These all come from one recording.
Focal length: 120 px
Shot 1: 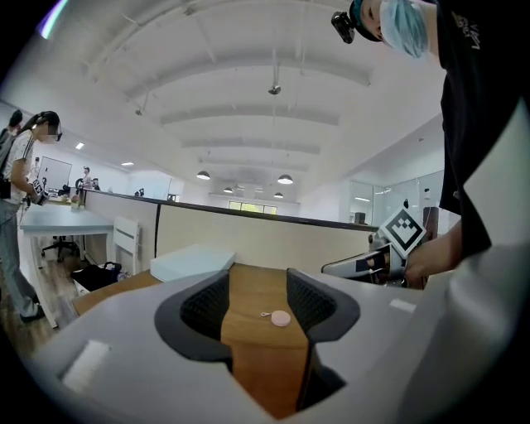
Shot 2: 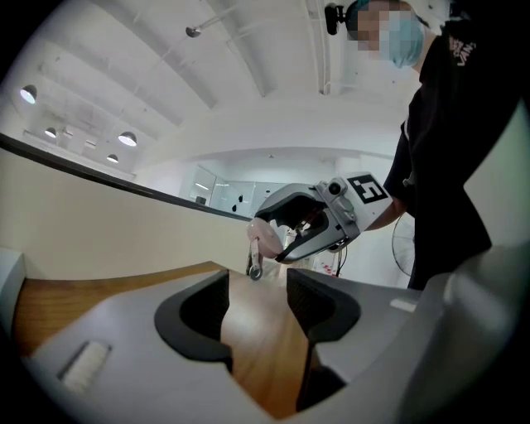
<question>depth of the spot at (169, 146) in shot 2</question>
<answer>3.10 m</answer>
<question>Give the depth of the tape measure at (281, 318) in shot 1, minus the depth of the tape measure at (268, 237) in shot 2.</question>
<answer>0.14 m</answer>
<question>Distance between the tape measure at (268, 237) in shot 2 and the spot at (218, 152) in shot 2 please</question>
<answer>2.64 m</answer>
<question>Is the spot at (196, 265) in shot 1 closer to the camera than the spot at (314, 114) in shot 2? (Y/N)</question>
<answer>Y</answer>
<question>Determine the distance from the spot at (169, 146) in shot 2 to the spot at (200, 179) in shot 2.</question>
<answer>1.44 m</answer>
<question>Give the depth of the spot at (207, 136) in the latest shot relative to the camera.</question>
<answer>2.53 m</answer>
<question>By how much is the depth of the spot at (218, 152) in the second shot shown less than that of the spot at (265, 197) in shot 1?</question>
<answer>3.47 m</answer>
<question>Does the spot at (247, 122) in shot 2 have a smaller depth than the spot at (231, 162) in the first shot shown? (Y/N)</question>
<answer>Y</answer>
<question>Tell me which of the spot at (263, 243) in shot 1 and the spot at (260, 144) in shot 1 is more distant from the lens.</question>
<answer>the spot at (260, 144) in shot 1</answer>
